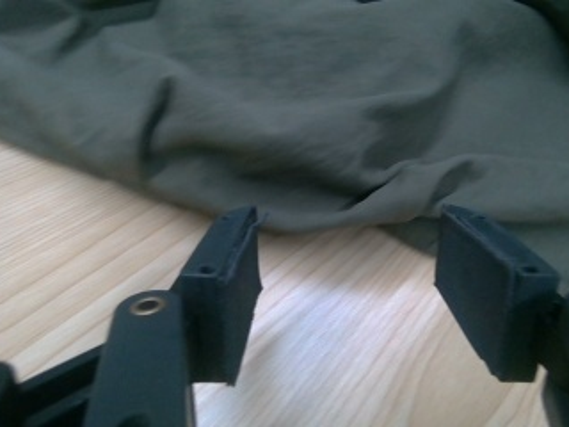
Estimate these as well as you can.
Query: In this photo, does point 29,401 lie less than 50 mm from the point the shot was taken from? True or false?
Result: false
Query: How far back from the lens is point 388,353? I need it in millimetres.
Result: 128
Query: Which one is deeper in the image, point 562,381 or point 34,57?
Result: point 34,57
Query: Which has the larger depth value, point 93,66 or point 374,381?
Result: point 93,66
